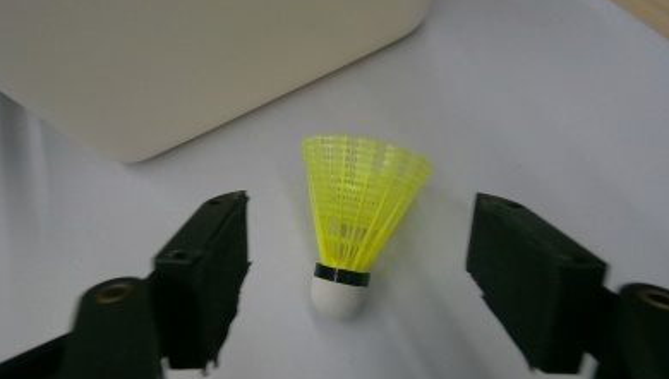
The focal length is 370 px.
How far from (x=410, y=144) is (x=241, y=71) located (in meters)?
0.11

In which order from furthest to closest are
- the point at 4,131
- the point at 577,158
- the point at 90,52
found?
1. the point at 4,131
2. the point at 577,158
3. the point at 90,52

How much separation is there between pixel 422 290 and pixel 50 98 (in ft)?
0.65

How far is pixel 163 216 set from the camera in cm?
22.1

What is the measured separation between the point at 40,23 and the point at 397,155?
0.499ft

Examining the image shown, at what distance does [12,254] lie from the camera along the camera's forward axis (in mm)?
221

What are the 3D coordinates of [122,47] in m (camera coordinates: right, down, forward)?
(-0.092, -0.062, 0.158)

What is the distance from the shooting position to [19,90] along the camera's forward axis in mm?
156

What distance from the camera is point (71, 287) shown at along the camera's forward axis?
0.21m

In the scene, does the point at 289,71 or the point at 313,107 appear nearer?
the point at 289,71

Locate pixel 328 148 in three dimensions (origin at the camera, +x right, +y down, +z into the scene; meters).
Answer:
(-0.003, -0.020, 0.177)

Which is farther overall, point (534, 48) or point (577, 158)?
point (534, 48)

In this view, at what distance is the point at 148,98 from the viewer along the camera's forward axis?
0.618 feet

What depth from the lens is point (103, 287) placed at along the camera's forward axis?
65 millimetres

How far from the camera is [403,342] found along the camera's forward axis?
17.7 centimetres

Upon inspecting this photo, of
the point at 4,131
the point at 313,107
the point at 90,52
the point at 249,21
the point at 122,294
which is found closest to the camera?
the point at 122,294

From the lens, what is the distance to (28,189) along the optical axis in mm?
240

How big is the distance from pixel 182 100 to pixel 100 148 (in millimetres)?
58

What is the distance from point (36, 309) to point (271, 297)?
0.450 feet

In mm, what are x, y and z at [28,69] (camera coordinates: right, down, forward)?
(-127, -50, 149)

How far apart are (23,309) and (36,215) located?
6.0cm

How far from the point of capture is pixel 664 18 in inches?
10.69

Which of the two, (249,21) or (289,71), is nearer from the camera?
(249,21)
